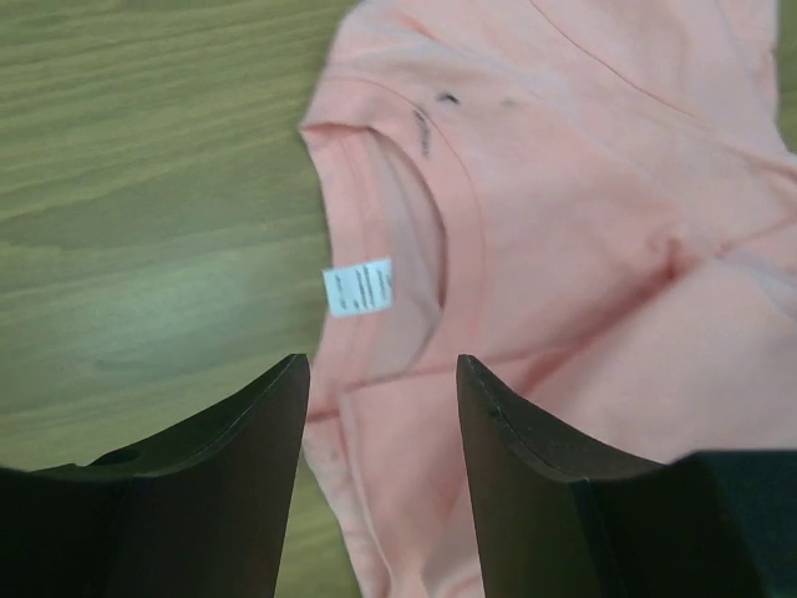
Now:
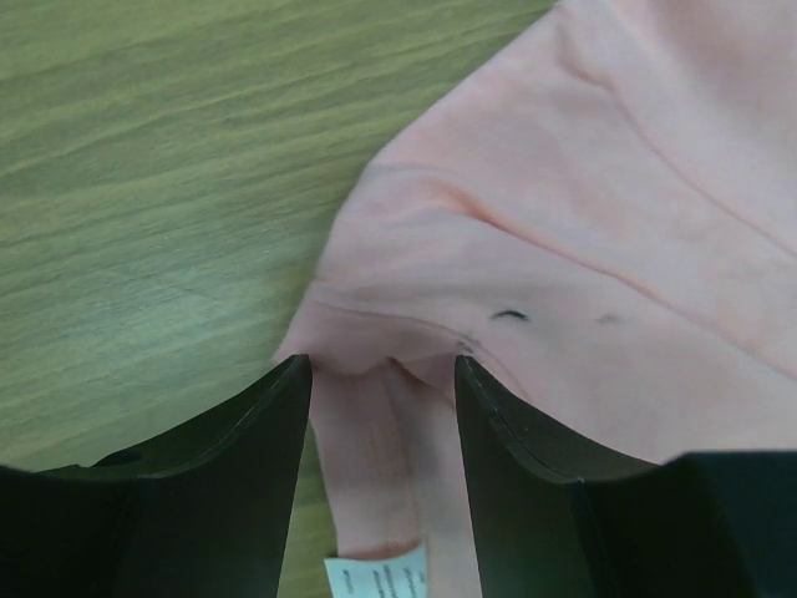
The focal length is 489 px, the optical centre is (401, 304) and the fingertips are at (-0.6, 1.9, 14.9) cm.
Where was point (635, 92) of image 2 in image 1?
out of view
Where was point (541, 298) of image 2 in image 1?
[465, 84]
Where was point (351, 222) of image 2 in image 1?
[350, 21]
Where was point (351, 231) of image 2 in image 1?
[350, 27]
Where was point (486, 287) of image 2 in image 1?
[430, 67]
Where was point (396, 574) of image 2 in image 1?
[372, 274]
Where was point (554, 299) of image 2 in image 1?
[473, 86]
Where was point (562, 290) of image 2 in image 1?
[477, 79]
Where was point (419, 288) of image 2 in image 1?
[390, 62]
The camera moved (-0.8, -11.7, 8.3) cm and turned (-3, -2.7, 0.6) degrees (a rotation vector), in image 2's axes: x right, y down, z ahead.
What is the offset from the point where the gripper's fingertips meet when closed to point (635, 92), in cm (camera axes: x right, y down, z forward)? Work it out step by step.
Same point in image 1: out of view, so can't triangulate
Depth ~ 15.9 cm
Right of the camera = (x - centre x) * depth / focal length = (635 - 401) * 15.9 / 489 = 7.6 cm
Down from the camera = (y - centre y) * depth / focal length = (92 - 304) * 15.9 / 489 = -6.9 cm
From the fingertips = (right, down, depth) - fingertips = (7.6, -6.9, 15.9) - (-0.6, 1.9, 14.9) = (8.2, -8.8, 1.0) cm
If I closed now, would that point be between the fingertips? no
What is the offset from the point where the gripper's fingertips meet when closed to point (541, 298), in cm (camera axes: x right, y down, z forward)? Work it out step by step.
Same point in image 1: (465, 84)
Lens distortion: small
With the camera's turn undone = (465, 84) rotated by (3, 2.7, -0.6) degrees = (488, 50)
Parallax in y = 50 - 298 = -248 px
Pixels from centre = 50 - 304 = -254 px
Depth = (focal length * move down - pixels from centre * move ahead) / parallax = (489 * (-11.7) - (-254) * 8.3) / (-248) = (-5721.3 - (-2108.2)) / (-248) = -3613.1 / (-248) = 14.6 cm
Right of the camera = (x - centre x) * depth / focal length = (541 - 401) * 14.6 / 489 = 4.2 cm
Down from the camera = (y - centre y) * depth / focal length = (298 - 304) * 14.6 / 489 = -0.2 cm
From the fingertips = (right, down, depth) - fingertips = (4.2, -0.2, 14.6) - (-0.6, 1.9, 14.9) = (4.8, -2.1, -0.3) cm
If I closed now, would that point be between the fingertips? maybe
